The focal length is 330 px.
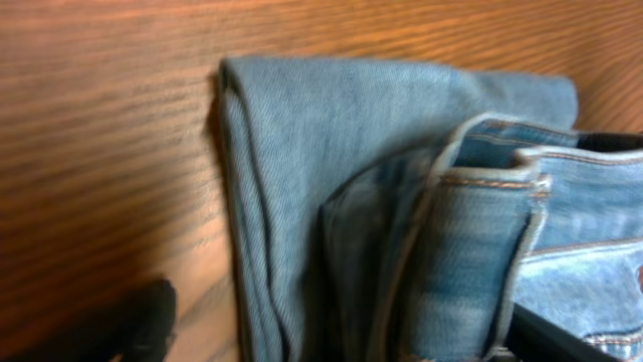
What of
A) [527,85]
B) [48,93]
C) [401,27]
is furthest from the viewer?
[527,85]

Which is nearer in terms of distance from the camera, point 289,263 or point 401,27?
point 289,263

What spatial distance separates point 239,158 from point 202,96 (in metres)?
0.025

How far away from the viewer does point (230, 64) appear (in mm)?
105

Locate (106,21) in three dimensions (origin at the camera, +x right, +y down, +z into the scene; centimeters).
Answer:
(-6.3, -4.7, 9.4)

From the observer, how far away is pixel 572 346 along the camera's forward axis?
0.060 meters

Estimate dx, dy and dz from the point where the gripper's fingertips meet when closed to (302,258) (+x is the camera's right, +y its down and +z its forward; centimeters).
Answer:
(-0.6, -0.8, 1.3)

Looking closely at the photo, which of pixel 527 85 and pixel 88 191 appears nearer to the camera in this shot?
pixel 88 191

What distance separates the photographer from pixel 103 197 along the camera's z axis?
9.2cm

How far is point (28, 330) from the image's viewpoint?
0.274ft

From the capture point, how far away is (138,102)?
0.097m

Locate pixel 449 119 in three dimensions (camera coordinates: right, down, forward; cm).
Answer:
(5.5, -2.7, 14.1)

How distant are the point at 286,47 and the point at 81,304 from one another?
0.104m

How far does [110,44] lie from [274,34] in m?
0.052

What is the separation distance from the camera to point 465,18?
0.169 metres

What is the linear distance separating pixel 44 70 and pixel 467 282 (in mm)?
117

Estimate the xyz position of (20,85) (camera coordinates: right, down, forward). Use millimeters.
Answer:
(-79, -25, 84)

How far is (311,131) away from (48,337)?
0.093 meters

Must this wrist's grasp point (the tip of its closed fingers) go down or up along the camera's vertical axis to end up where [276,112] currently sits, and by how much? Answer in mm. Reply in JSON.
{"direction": "up", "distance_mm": 56}

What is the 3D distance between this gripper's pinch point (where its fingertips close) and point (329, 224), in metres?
0.025

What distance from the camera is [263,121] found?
0.330ft

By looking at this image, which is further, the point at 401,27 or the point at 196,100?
the point at 401,27

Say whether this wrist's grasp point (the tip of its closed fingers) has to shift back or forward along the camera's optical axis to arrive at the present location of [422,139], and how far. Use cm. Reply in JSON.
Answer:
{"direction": "forward", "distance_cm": 3.8}

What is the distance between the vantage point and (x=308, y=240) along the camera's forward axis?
0.110 metres

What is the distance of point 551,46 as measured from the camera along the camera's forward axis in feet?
0.679

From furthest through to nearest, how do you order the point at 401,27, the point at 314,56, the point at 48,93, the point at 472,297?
the point at 401,27
the point at 314,56
the point at 48,93
the point at 472,297
